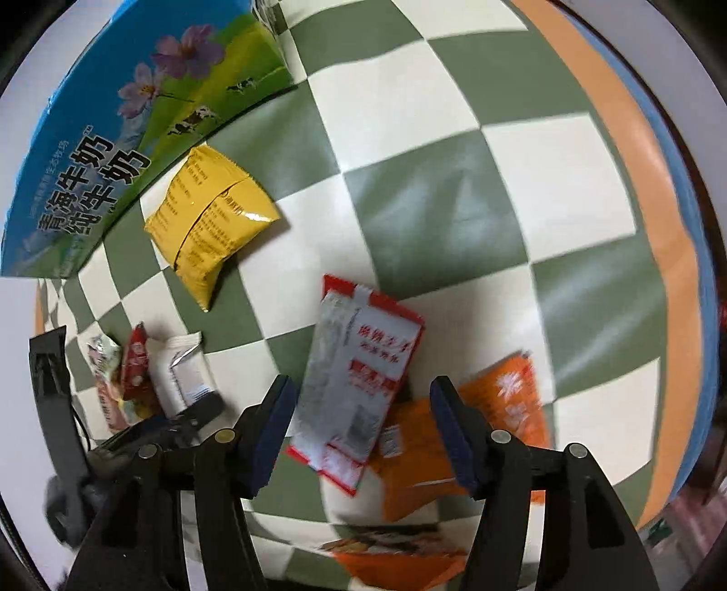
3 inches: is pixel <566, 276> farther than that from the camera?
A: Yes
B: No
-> A: Yes
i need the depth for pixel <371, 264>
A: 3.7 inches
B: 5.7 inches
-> B: 5.7 inches
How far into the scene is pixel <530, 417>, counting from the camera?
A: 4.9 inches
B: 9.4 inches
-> A: 4.9 inches
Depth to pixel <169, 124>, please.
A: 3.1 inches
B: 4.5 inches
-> B: 4.5 inches
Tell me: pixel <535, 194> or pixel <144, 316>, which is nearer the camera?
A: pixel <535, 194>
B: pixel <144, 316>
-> A: pixel <535, 194>
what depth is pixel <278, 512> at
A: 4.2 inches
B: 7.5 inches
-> B: 7.5 inches
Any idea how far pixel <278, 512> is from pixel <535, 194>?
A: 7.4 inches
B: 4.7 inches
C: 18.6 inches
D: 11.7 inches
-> D: 11.7 inches
